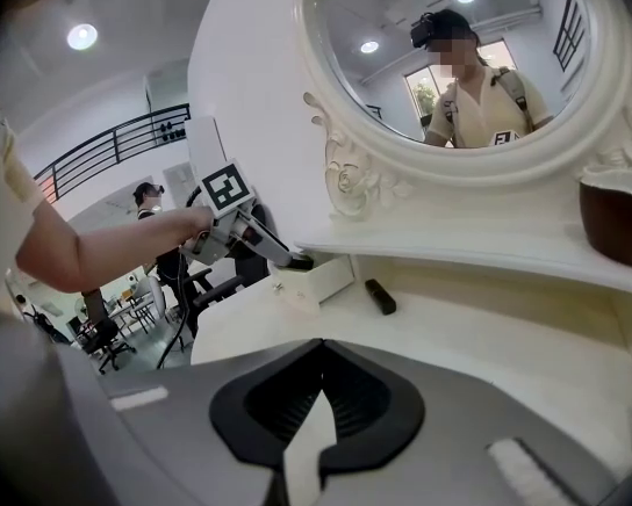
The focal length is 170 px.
### ok so the black tube seen at (381,296) and the spot at (331,181), which one is further away from the camera in this shot
Answer in a sentence.
I think the spot at (331,181).

### Based on this photo, what's the distance between the spot at (331,181) and the black tube seen at (381,296)? Tell me briefly.
About 286 mm apart.

### Quick one: depth of the spot at (209,121)? Tell me briefly.
Close to 1149 mm.

### The spot at (432,245) and the spot at (313,395): which of them is farther from the lens? Tell me briefly.
The spot at (432,245).

### Please tell me the depth of the spot at (438,204) as seen from the camera. Tell me briefly.
233 mm.

### Give me the depth of the spot at (191,233). Tell me briefly.
Approximately 244 mm.

### Give me the range from the camera to the spot at (439,158). Tell me briefly.
192 mm from the camera.

### What is the distance between the spot at (191,233) and the spot at (209,121), measured point to point? Tell me briefly.
~1566 mm

